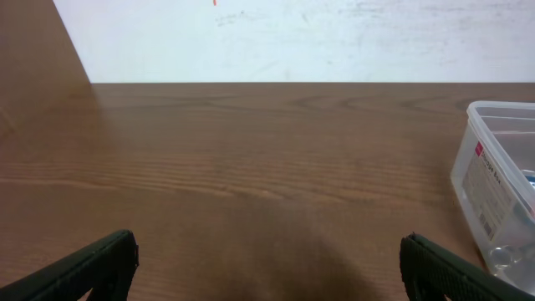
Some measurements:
Prompt: How far does the TCP still need to travel forward to reach the level of the container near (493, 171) in cm?
Response: about 12.3 cm

Prompt: lateral offset of the container from the gripper fingers in cm?
Response: 18.8 cm right

